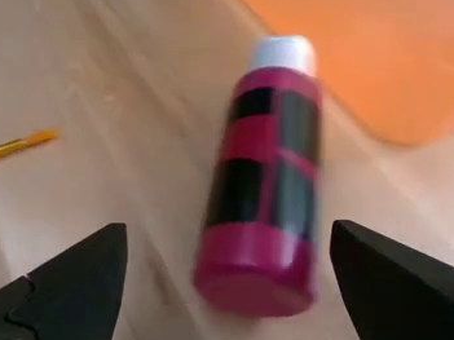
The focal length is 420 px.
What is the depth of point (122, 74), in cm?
18.4
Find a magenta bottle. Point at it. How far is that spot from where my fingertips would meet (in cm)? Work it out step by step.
Where the fingertips would meet: pixel (238, 235), depth ≈ 10.9 cm
Magenta bottle: pixel (265, 191), depth ≈ 10.9 cm
Forward = object depth - fingertip depth = 10.9 - 10.9 = 0.0 cm
Right of the fingertips ≈ 0.7 cm
Down from the fingertips ≈ -1.1 cm
Straight-line distance = sqrt(forward^2 + right^2 + down^2) = sqrt(0.0^2 + 0.7^2 + (-1.1)^2) = 1.3 cm
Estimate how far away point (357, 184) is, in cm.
15.6
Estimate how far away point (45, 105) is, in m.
0.171
